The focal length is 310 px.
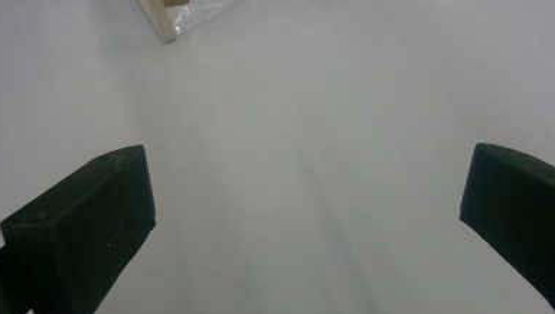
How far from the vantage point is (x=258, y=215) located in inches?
7.72

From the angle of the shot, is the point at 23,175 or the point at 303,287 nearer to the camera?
the point at 303,287

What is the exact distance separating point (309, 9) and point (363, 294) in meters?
0.21

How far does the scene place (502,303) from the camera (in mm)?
171

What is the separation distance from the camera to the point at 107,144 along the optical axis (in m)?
0.22

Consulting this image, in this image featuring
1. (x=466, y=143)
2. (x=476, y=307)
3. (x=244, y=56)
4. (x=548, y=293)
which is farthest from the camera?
(x=244, y=56)

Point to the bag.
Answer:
(167, 10)

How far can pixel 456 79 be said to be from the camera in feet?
0.72

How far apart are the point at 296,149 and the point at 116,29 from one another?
0.18 meters

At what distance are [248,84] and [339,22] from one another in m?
0.09

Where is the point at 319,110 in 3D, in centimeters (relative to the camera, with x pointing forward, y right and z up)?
(21.8, 2.9, 3.2)

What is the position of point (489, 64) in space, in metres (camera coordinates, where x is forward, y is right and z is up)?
(0.221, 0.153, 0.067)

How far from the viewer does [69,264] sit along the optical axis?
57 millimetres

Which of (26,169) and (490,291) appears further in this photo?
(26,169)

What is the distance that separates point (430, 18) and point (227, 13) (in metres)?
0.16

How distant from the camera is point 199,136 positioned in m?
0.22

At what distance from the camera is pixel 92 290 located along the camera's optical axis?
0.06 metres

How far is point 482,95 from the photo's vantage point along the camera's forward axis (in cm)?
21.4
